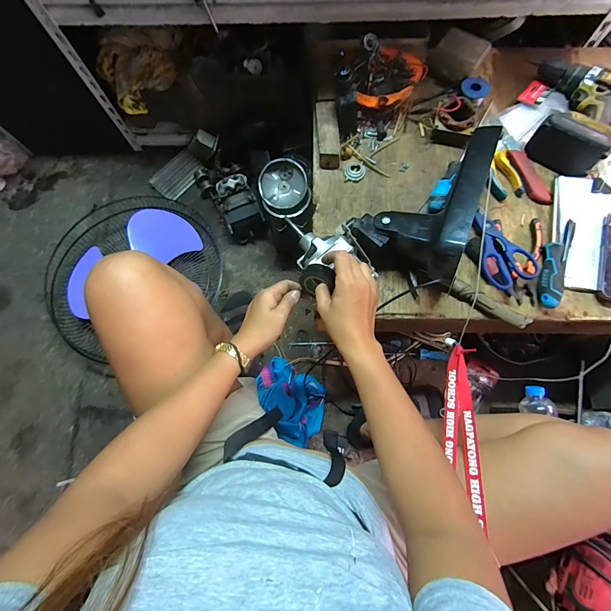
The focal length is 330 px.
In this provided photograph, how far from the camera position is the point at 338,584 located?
222 mm

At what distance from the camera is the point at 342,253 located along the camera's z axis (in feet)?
1.371

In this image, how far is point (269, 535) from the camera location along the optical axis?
0.829ft

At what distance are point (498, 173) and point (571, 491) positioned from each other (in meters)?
0.522

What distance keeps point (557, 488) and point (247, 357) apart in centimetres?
43.1

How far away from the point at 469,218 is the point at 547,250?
21.2 cm

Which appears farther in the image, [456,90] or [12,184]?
[12,184]

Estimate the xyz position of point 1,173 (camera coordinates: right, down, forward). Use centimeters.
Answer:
(-92.2, -40.1, 100.1)

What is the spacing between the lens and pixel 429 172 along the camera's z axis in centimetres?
62.4

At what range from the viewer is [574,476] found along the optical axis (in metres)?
0.404

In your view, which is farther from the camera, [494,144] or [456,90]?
[456,90]

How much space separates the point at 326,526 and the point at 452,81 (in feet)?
2.665

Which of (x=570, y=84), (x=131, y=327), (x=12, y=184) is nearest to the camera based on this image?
(x=131, y=327)

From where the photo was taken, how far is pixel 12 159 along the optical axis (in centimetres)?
99.0

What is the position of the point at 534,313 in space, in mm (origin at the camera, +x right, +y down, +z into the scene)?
(381, 13, 536)

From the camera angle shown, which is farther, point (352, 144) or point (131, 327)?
point (352, 144)

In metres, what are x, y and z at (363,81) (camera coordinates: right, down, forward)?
(0.110, -0.423, 0.613)

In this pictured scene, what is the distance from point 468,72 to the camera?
25.58 inches

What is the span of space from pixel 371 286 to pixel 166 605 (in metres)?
0.352

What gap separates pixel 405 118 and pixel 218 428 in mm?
660

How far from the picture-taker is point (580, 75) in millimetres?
613

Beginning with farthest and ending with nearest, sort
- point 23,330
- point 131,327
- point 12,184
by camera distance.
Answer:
point 12,184, point 23,330, point 131,327

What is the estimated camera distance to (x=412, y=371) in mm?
824
